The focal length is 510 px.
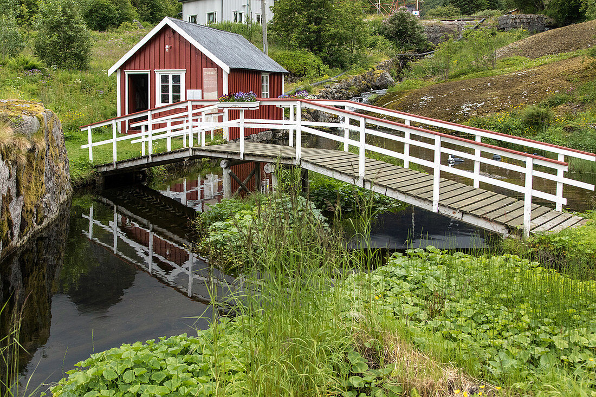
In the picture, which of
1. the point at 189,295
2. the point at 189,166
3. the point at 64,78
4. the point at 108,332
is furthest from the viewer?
the point at 64,78

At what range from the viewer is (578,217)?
24.7 feet

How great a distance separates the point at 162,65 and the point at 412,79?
1735 cm

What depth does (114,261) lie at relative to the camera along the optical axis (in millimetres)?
8125

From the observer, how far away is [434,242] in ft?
28.1

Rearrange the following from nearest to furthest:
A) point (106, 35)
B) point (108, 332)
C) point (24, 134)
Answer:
point (108, 332) → point (24, 134) → point (106, 35)

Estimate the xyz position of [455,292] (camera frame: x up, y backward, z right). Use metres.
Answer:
(-0.95, -5.18, 1.59)

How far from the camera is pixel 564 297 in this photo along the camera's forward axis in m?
4.65

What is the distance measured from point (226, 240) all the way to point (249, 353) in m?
4.31

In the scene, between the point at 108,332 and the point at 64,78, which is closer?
the point at 108,332

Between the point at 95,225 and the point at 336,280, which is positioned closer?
the point at 336,280

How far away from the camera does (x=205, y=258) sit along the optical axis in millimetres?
8000

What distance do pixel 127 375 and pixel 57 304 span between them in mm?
2970

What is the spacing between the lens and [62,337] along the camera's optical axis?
5562mm

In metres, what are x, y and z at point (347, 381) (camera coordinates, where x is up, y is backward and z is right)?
(-1.24, -3.48, 0.33)

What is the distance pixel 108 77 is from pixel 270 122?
12729 millimetres

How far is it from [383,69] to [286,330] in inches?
1295

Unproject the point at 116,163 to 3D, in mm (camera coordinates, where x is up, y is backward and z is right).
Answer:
(858, -12492, -4426)

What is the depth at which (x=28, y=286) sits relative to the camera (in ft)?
22.8

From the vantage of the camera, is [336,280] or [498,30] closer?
[336,280]

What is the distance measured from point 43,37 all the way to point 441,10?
41.1 m

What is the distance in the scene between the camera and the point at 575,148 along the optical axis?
1440cm

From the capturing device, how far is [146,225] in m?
10.2
